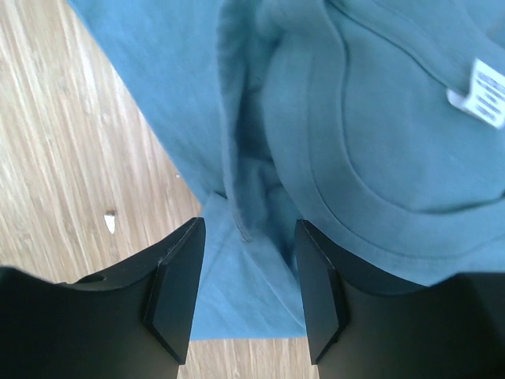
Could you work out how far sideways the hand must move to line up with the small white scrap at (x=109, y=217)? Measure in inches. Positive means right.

-3.9

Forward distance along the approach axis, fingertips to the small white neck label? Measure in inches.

1.1

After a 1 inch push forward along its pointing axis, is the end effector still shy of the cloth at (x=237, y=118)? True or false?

true

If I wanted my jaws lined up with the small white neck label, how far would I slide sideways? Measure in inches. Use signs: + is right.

+3.9

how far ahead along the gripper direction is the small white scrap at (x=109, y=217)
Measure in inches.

1.7

